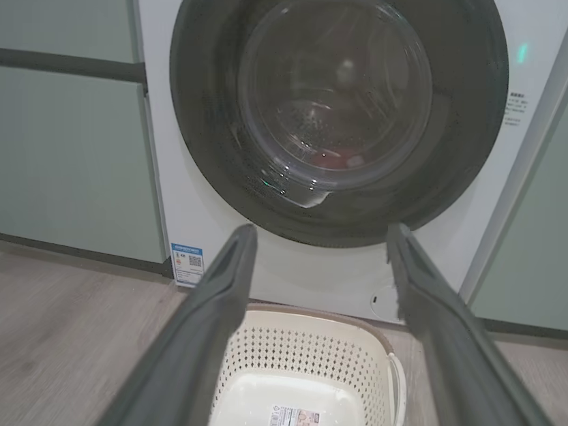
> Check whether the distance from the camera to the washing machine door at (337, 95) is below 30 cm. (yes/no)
No
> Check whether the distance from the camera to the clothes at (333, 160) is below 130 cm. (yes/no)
Yes
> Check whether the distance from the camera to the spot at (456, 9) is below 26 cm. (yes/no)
No
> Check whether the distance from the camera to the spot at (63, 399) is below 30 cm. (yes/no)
No
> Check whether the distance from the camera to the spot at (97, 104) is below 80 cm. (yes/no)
Yes
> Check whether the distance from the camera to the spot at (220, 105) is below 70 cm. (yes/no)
Yes
